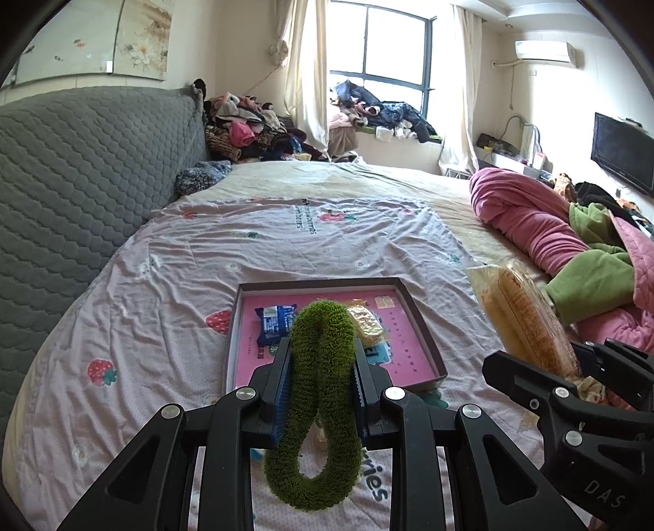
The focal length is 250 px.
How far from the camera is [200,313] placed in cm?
41.2

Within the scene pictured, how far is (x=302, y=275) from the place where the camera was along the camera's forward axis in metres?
0.493

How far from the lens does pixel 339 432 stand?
0.293ft

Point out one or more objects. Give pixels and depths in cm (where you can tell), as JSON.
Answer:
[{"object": "small yellow packet", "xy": [366, 323], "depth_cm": 38.6}, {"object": "pink floor", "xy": [407, 347], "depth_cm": 37.9}, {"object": "blue snack packet", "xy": [272, 324], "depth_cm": 37.8}, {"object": "strawberry-print sheet", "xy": [196, 266], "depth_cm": 51.4}, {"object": "grey quilted headboard", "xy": [74, 176]}]

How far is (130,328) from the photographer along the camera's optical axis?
359 mm

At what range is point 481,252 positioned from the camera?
65.4 cm

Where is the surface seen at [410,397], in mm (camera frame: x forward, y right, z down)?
(75, 30, 40)

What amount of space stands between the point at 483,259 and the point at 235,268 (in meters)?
0.655

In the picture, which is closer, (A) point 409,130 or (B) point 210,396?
(B) point 210,396

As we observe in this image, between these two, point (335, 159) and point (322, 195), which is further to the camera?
point (335, 159)

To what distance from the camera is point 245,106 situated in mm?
1558

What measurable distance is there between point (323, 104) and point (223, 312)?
2349 millimetres

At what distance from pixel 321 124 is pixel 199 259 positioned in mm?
2156

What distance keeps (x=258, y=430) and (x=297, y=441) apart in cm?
3.5

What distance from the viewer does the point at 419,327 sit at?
1.298 feet

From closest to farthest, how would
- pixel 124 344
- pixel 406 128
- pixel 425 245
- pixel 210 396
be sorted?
pixel 210 396
pixel 124 344
pixel 425 245
pixel 406 128

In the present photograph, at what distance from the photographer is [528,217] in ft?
2.004

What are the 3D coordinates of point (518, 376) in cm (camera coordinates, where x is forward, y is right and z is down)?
(8.5, 9.0, 4.5)
